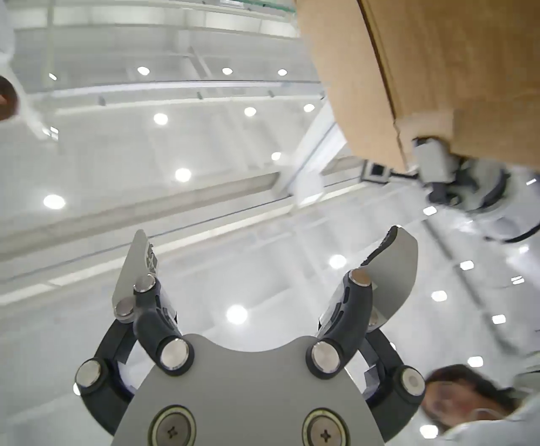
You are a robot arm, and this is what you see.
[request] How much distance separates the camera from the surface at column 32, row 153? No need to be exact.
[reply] The camera is separated from the surface at column 32, row 153 by 255 centimetres.
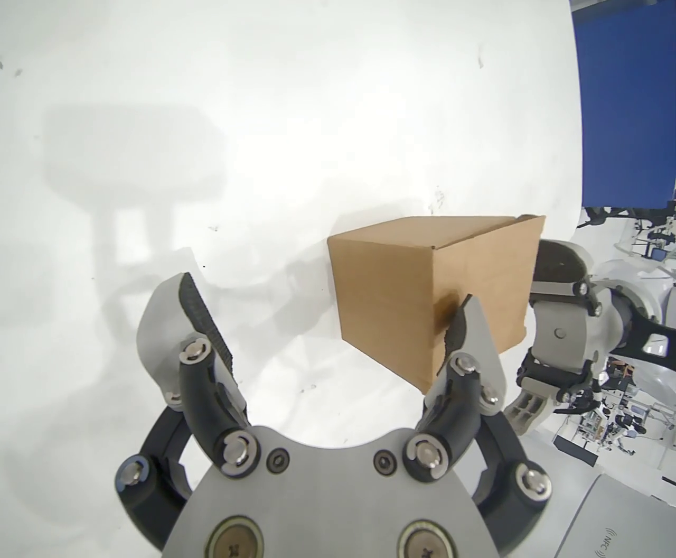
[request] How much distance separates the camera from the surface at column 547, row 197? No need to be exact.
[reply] The camera is separated from the surface at column 547, row 197 by 35 centimetres.
